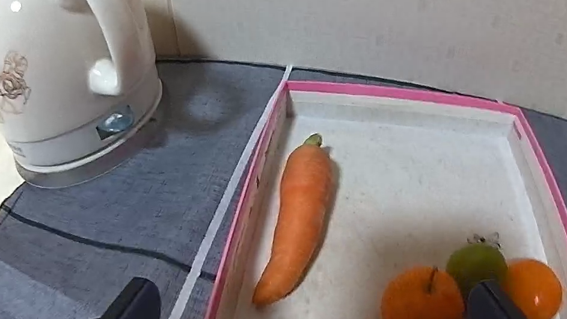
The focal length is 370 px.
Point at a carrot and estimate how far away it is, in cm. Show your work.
Pixel: (308, 174)
Edges: (277, 217), (322, 228)
Size in pixels = √((322 - 277)² + (228 - 217)²) = 46 px
Real size ≈ 2.5 cm
Distance from the camera = focal length × real size / size in pixels = 370 × 2.5 / 46 = 20.1 cm
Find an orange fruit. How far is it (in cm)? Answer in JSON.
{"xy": [422, 304], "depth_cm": 14.7}
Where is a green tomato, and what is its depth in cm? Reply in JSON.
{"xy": [475, 263], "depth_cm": 16.3}
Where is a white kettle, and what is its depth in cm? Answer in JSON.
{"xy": [64, 60], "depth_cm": 18.3}
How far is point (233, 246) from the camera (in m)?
0.176
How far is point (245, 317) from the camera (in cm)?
17.3
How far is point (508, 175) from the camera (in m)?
0.247
